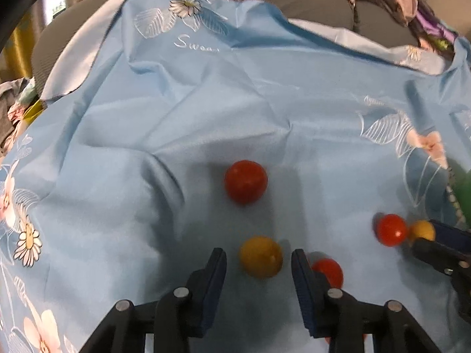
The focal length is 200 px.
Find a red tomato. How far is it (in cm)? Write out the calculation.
Position in the image: (245, 179)
Endpoints: (226, 191), (265, 171)
Span in pixels = sqrt((265 - 226)^2 + (191 - 171)^2) = 44 px
True span ≈ 3.0 cm
Depth = focal length * true span / span in pixels = 200 * 3.0 / 44 = 13.6 cm
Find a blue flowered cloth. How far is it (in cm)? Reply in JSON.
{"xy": [113, 203], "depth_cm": 10.6}
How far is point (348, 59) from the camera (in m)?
0.33
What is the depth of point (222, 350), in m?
0.10
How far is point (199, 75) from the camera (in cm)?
20.1
